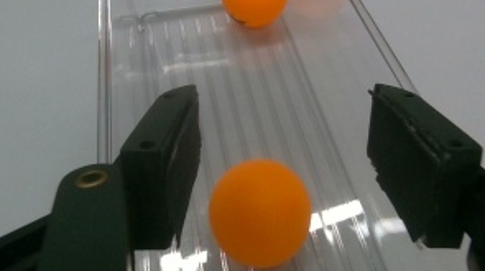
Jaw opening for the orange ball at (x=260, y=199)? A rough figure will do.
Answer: 4 centimetres
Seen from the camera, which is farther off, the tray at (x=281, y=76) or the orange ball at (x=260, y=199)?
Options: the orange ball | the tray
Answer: the tray
